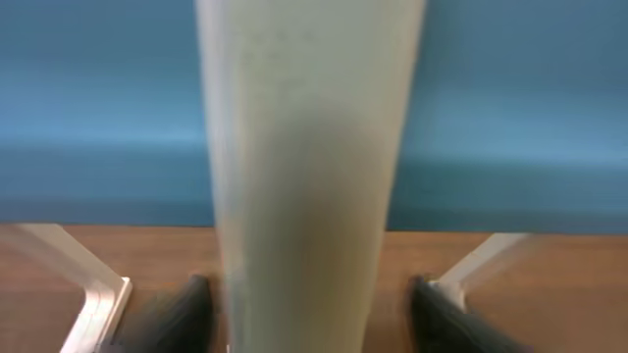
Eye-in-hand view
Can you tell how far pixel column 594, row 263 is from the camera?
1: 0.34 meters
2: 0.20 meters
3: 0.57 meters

1

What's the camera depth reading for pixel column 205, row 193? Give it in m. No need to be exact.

0.06 meters

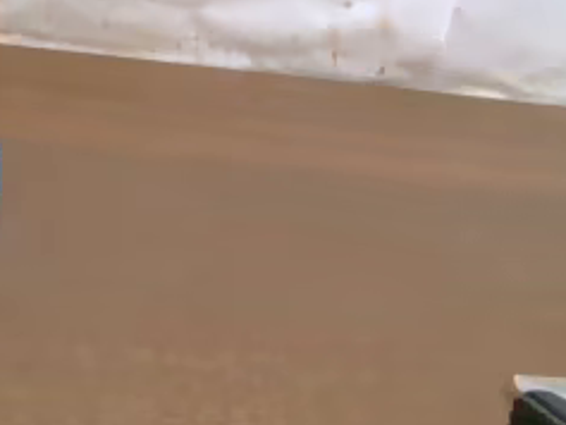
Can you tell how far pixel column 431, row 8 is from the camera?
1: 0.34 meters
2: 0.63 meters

2

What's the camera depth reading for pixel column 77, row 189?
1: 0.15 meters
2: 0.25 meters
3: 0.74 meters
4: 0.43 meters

4

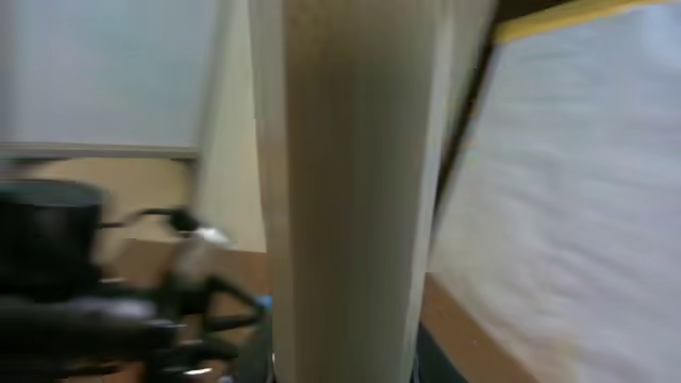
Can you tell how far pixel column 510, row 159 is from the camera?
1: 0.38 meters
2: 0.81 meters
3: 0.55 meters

2

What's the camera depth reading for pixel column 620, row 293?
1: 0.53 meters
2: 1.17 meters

1

